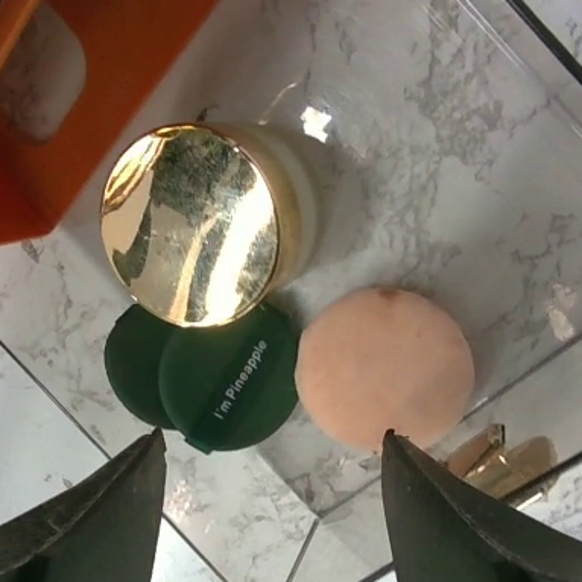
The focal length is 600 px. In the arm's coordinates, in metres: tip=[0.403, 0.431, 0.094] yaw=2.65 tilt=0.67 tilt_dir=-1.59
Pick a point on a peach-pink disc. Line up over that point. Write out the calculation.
Peach-pink disc: at (385, 368)
Going straight down, the gripper lands at: (331, 383)
Offset right in the picture ≈ 0.018 m
Offset up in the picture ≈ 0.006 m
Picture right, in the arm's axes = (cos(yaw), sin(yaw)) = (cos(2.65), sin(2.65)) = (-0.882, 0.472)
Picture up, in the arm's axes = (-sin(yaw), cos(yaw)) = (-0.472, -0.882)
Move = offset right · picture right + offset up · picture up = 0.018 · (-0.882, 0.472) + 0.006 · (-0.472, -0.882) = (-0.019, 0.003) m
New position = tip + move = (0.403, 0.431) + (-0.019, 0.003) = (0.384, 0.434) m
Distance to move = √((-0.019)² + 0.003²) = 0.019 m
Lined up already (within 0.02 m)? 0.019 < 0.02, so yes
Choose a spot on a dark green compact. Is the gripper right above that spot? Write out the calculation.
Dark green compact: at (204, 380)
Going straight down, the gripper lands at: (331, 383)
Offset right in the picture ≈ -0.039 m
Offset up in the picture ≈ 0.002 m
Picture right, in the arm's axes = (cos(yaw), sin(yaw)) = (cos(2.65), sin(2.65)) = (-0.882, 0.472)
Picture up, in the arm's axes = (-sin(yaw), cos(yaw)) = (-0.472, -0.882)
Move = offset right · picture right + offset up · picture up = -0.039 · (-0.882, 0.472) + 0.002 · (-0.472, -0.882) = (0.033, -0.020) m
New position = tip + move = (0.403, 0.431) + (0.033, -0.020) = (0.436, 0.411) m
Distance to move = √(0.033² + (-0.020)²) = 0.039 m
Lined up (within 0.02 m)? 0.039 ≥ 0.02, so no
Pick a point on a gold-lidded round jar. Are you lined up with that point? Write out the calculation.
Gold-lidded round jar: at (199, 225)
Going straight down, the gripper lands at: (331, 383)
Offset right in the picture ≈ -0.027 m
Offset up in the picture ≈ 0.054 m
Picture right, in the arm's axes = (cos(yaw), sin(yaw)) = (cos(2.65), sin(2.65)) = (-0.882, 0.472)
Picture up, in the arm's axes = (-sin(yaw), cos(yaw)) = (-0.472, -0.882)
Move = offset right · picture right + offset up · picture up = -0.027 · (-0.882, 0.472) + 0.054 · (-0.472, -0.882) = (-0.002, -0.060) m
New position = tip + move = (0.403, 0.431) + (-0.002, -0.060) = (0.401, 0.371) m
Distance to move = √((-0.002)² + (-0.060)²) = 0.060 m
Lined up (within 0.02 m)? 0.060 ≥ 0.02, so no
